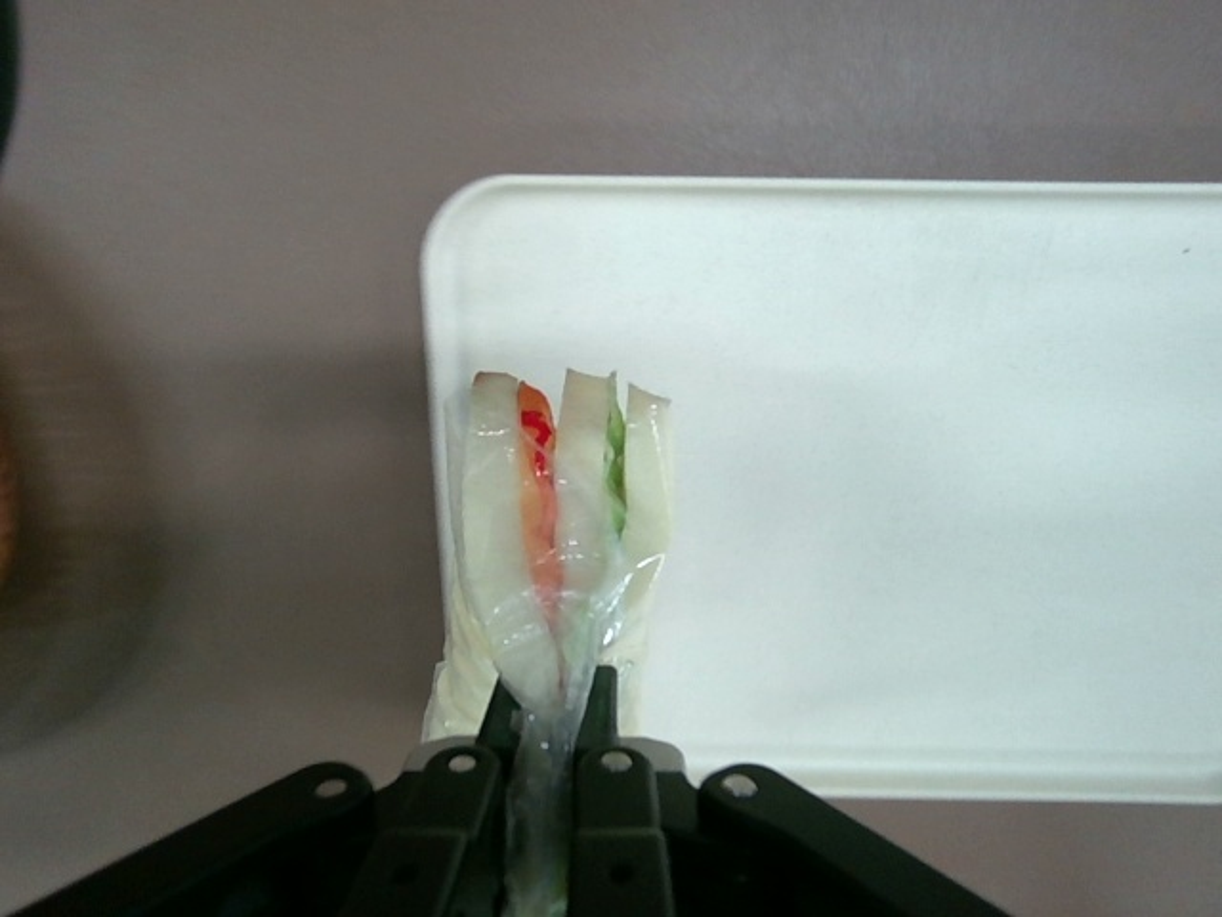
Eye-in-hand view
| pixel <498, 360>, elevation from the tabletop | 0 cm |
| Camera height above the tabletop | 30 cm |
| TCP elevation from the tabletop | 16 cm |
